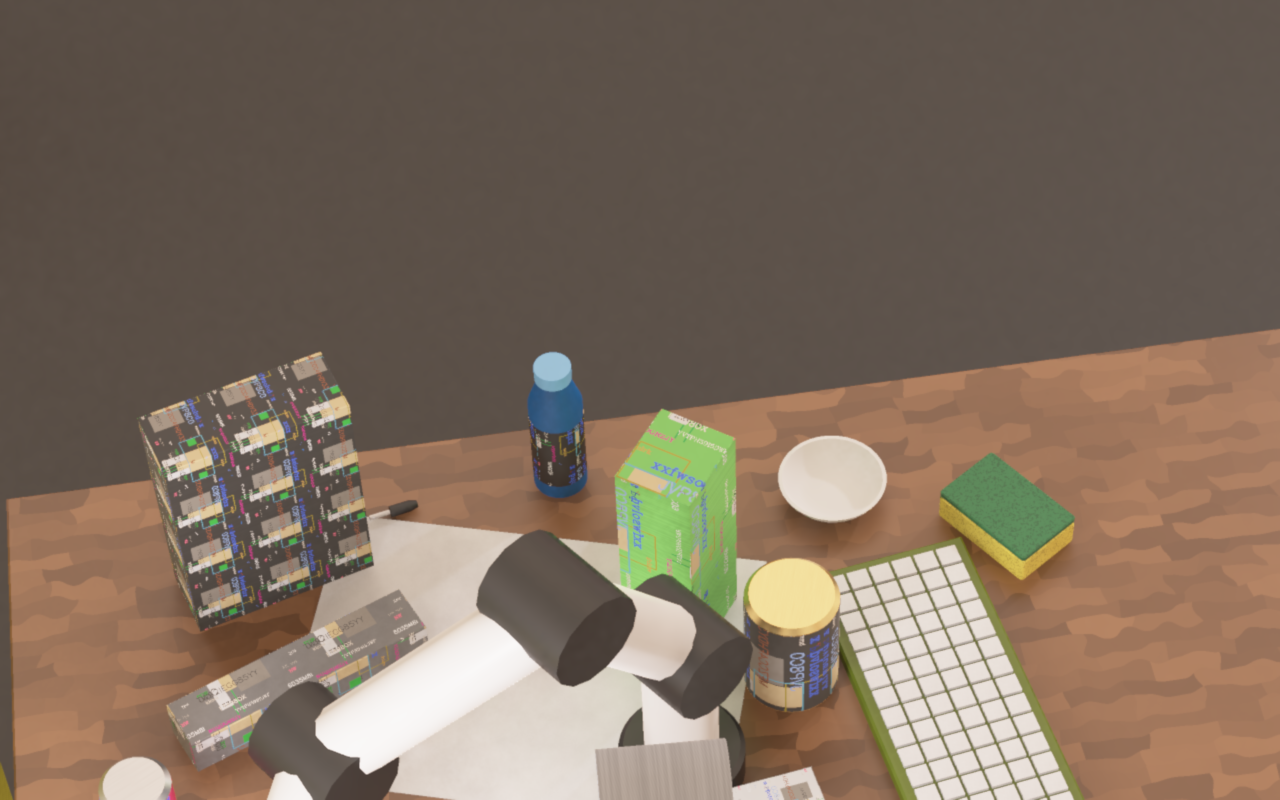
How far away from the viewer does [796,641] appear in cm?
241.2

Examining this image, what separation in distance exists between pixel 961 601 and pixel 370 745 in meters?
0.543

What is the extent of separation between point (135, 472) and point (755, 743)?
1274 mm

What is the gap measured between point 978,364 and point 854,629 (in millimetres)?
1141

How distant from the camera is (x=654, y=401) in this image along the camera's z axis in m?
3.596

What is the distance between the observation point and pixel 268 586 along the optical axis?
8.372 feet

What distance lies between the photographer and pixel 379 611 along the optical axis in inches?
99.10

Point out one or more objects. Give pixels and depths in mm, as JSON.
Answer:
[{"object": "bowl", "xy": [832, 478], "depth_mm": 2633}, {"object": "plug", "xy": [397, 509], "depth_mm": 2619}]

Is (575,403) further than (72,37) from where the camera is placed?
No

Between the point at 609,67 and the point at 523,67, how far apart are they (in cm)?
10.7

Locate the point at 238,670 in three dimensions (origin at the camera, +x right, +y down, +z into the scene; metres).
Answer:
(-0.313, 0.211, 2.485)

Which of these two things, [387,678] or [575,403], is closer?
[387,678]

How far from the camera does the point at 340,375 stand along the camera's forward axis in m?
3.634

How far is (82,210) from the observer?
12.509ft

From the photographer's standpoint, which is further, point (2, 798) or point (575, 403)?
point (2, 798)

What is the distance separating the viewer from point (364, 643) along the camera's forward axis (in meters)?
2.498

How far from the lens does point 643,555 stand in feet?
8.018

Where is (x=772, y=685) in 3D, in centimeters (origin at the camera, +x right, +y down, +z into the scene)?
(10.2, 22.1, 246.3)
